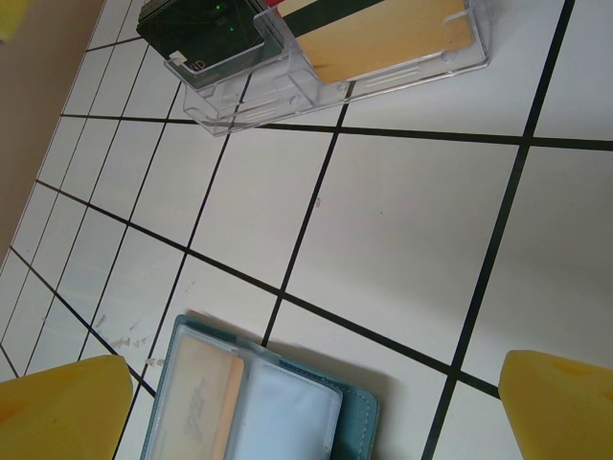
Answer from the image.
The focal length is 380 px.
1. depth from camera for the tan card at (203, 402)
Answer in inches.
8.3
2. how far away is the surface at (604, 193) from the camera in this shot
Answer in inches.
5.4
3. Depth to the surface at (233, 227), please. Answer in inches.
10.0
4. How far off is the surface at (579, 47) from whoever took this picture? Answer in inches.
6.0
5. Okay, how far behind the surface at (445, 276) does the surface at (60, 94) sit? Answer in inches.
16.6
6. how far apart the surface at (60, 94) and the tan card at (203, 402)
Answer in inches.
23.0
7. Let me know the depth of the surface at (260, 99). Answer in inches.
10.5
